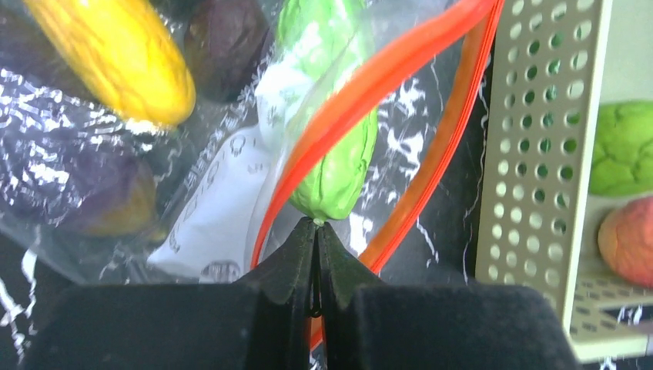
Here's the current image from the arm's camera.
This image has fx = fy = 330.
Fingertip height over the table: 7cm
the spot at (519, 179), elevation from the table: 4cm
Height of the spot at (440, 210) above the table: 0cm
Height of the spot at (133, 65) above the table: 4cm
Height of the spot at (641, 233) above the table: 4cm
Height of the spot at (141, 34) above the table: 4cm
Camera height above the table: 21cm
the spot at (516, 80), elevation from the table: 3cm
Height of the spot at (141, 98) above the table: 4cm
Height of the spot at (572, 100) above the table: 7cm
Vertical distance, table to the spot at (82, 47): 4cm
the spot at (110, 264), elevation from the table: 0cm
